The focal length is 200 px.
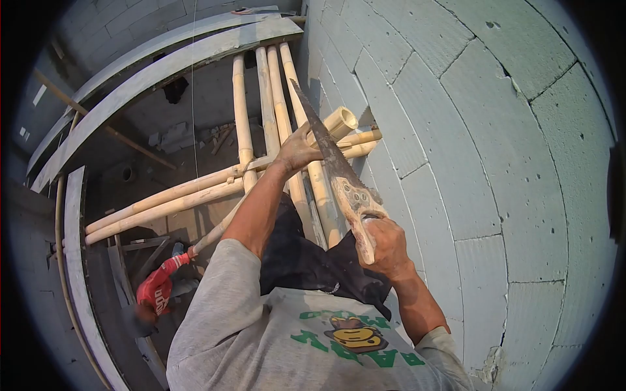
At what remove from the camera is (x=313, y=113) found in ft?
1.267

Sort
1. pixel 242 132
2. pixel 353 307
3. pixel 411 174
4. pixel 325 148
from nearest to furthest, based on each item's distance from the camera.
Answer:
pixel 325 148
pixel 353 307
pixel 411 174
pixel 242 132

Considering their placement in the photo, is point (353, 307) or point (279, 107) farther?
point (279, 107)

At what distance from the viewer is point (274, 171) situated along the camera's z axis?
0.400 m

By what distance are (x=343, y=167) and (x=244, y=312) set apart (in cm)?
29.6

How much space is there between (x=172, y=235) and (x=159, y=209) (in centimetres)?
172.3

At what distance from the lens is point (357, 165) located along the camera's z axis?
1.084m

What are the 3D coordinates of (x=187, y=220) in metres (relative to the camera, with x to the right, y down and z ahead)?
(-1.641, 0.327, 2.183)

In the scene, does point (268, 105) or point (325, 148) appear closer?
point (325, 148)

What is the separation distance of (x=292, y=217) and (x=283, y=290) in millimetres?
207

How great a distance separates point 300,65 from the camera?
5.126 feet

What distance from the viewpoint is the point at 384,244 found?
0.983 feet

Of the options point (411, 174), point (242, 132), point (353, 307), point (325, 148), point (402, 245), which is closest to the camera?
point (402, 245)

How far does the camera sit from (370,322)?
13.92 inches

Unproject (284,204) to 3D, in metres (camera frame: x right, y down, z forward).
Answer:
(-0.086, 0.025, 0.551)

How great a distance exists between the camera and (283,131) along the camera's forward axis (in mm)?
867

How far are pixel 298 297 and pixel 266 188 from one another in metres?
0.254

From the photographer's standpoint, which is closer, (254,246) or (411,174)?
(254,246)

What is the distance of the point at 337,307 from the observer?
0.405 meters

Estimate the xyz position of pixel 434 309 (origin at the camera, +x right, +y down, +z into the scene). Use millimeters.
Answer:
(224, 218, 286)

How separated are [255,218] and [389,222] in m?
0.236

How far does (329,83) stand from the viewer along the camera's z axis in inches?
44.85

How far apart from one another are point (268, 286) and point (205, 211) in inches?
92.70
